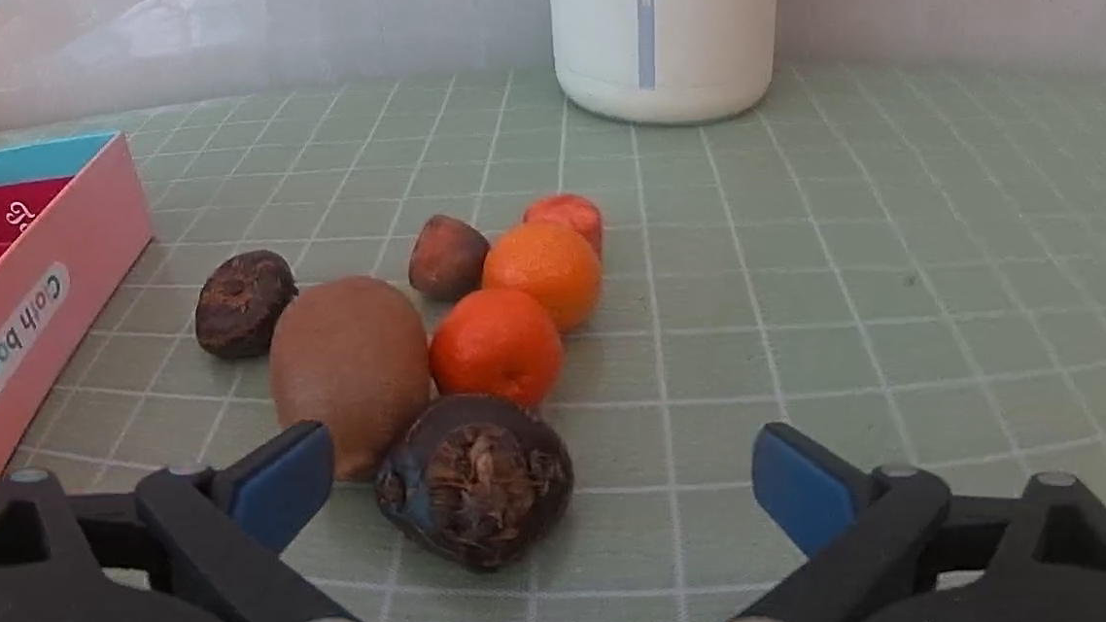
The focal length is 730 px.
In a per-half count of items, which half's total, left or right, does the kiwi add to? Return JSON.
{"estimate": "left"}
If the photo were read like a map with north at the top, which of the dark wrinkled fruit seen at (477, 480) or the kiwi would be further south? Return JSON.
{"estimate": "the dark wrinkled fruit"}
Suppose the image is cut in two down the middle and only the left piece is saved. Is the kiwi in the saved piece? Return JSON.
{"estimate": "yes"}
